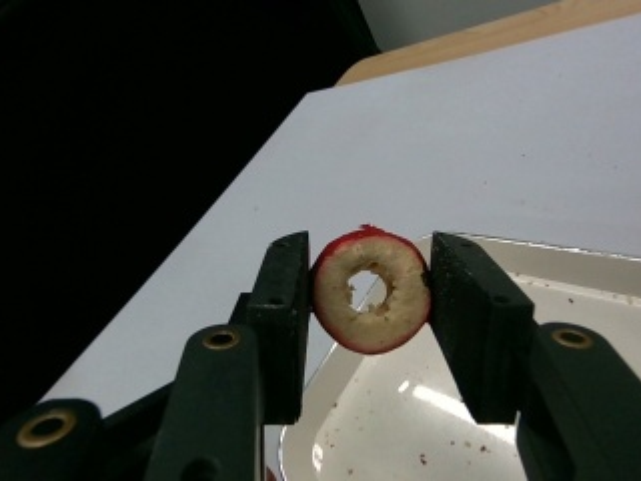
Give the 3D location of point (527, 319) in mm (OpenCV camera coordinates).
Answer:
(32, 12, 66)

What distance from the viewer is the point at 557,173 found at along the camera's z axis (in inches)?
9.50

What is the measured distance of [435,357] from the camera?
20.9 centimetres

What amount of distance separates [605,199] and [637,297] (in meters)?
0.06

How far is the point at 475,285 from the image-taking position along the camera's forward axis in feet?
0.24

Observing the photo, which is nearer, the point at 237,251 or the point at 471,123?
the point at 471,123

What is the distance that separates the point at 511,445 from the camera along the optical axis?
164 millimetres

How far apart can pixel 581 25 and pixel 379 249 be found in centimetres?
36.6

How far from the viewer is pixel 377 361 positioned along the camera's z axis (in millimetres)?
230

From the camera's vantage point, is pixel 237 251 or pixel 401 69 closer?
pixel 237 251

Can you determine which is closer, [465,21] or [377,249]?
[377,249]

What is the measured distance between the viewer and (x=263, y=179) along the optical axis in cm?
49.7

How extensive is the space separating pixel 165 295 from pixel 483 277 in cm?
42.4

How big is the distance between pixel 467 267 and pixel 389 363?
15.8cm

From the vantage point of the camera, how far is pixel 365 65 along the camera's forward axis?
1.884 ft

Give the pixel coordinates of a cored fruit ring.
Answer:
(373,291)

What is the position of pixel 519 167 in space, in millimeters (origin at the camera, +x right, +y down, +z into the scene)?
(122, -45, 262)

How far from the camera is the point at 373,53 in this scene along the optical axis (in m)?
1.52
